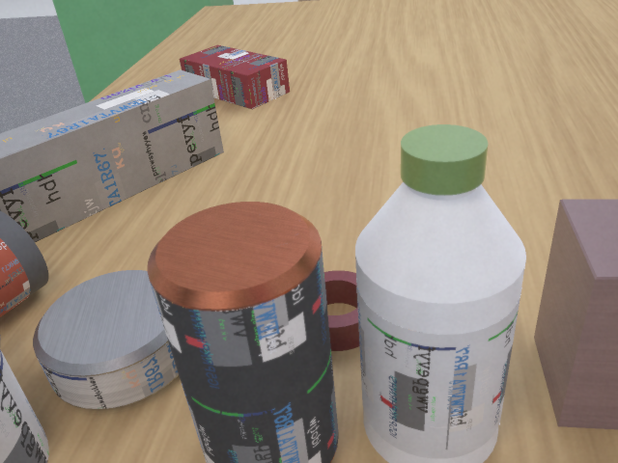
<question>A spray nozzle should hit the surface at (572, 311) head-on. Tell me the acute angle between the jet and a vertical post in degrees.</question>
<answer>90</answer>
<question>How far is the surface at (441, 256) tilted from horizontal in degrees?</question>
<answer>56</answer>
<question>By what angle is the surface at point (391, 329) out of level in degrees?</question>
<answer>90</answer>
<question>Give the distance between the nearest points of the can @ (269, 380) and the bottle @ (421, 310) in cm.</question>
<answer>1.3</answer>
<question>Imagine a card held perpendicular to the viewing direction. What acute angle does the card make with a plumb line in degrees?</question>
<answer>34</answer>
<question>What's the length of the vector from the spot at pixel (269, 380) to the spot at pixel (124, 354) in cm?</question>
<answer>11.4</answer>
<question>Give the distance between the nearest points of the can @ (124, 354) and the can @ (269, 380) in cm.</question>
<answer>3.6</answer>
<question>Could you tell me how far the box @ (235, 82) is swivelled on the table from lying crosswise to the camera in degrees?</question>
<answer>43</answer>
